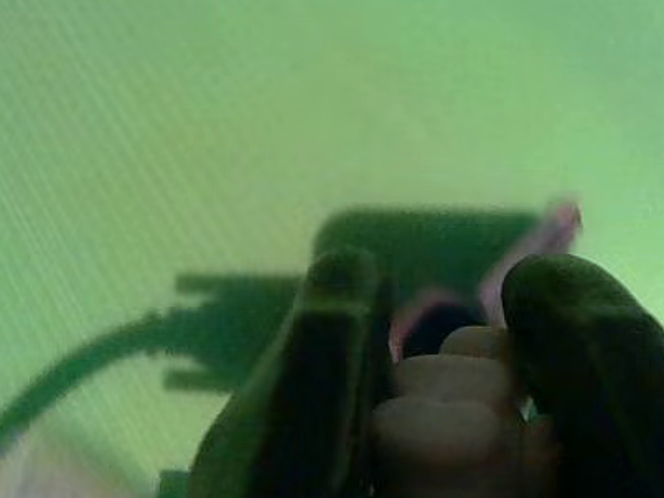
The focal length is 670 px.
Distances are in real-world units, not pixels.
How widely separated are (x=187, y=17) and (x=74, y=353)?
75mm

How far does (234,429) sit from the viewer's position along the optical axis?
66mm

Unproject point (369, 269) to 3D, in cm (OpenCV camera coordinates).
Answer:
(0.5, 0.3, 9.0)

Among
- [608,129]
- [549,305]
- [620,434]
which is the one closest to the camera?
[620,434]

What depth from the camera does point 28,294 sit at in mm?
141

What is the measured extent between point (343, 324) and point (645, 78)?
0.304 feet

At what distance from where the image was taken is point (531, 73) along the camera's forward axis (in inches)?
5.24

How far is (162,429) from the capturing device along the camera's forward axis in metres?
0.129

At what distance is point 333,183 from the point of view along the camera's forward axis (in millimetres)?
135

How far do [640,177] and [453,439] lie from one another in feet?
0.244

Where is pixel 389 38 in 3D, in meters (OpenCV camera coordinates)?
(0.012, -0.045, 0.141)

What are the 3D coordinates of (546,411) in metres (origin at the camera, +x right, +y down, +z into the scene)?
(0.027, 0.020, 0.082)

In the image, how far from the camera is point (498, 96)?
0.437ft

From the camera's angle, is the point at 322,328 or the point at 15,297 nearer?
the point at 322,328

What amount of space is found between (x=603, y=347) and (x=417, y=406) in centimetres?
2.5

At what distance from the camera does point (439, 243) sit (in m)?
0.128

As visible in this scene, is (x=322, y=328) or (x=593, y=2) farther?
(x=593, y=2)

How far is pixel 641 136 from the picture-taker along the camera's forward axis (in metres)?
0.126

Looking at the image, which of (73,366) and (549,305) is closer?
(549,305)

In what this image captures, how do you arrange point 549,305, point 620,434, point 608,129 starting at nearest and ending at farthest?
1. point 620,434
2. point 549,305
3. point 608,129

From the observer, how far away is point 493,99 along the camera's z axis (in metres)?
0.133

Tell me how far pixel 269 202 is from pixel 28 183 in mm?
52

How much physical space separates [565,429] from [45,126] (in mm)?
125
